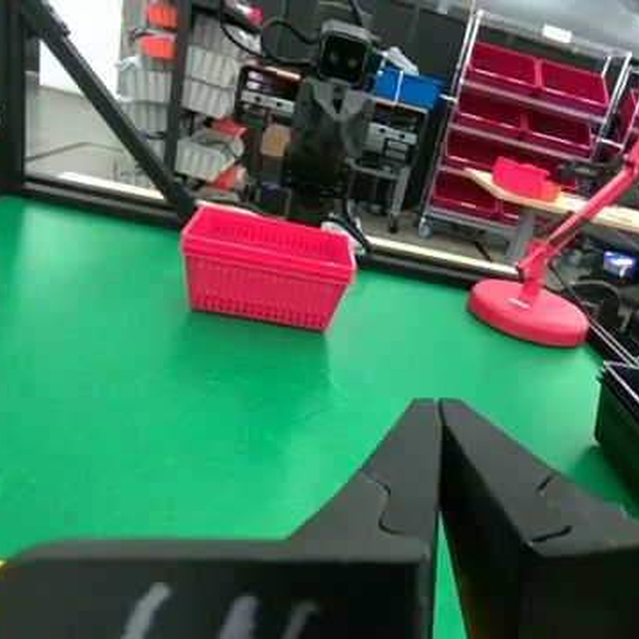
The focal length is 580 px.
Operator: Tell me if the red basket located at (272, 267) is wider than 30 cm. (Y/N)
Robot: N.
